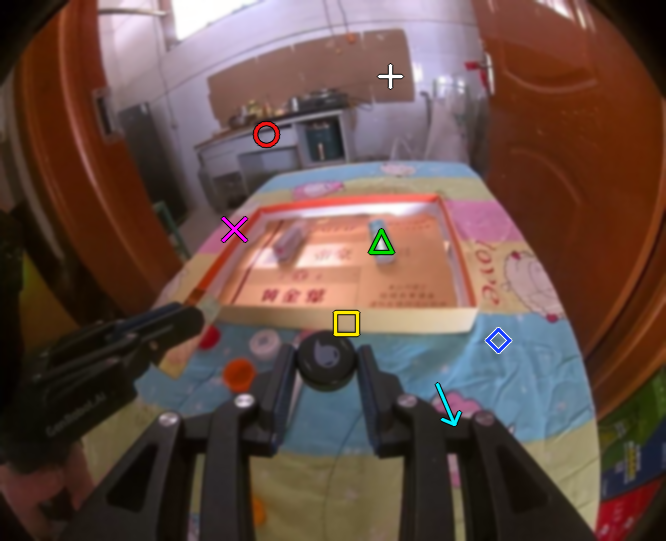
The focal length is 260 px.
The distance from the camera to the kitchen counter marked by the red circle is 150.7 cm.
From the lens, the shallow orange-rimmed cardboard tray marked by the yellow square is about 22.6 cm away.
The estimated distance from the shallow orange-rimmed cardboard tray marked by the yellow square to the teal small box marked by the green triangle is 12.2 cm.
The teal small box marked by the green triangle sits 30.0 cm from the camera.
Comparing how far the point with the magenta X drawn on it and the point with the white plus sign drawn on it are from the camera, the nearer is the point with the magenta X drawn on it.
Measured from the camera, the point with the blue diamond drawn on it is 19.1 cm away.
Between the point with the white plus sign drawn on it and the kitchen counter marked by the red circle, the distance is 107.1 cm.
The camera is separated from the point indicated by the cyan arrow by 6.9 cm.
